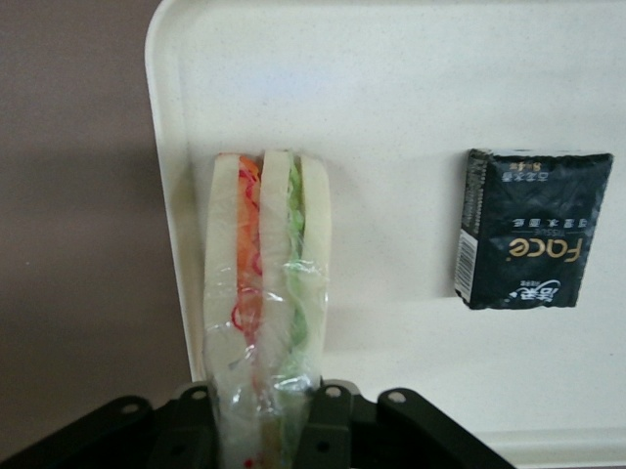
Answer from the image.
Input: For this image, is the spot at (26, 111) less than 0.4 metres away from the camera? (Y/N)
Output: Y.
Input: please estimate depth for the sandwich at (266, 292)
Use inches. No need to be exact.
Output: 5 inches.
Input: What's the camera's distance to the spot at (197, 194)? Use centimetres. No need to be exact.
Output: 19 centimetres.
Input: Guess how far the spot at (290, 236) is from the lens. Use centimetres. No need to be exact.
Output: 13 centimetres.
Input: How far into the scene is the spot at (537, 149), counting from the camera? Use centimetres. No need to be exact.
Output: 19 centimetres.
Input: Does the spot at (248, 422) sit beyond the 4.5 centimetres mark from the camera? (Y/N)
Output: Y.
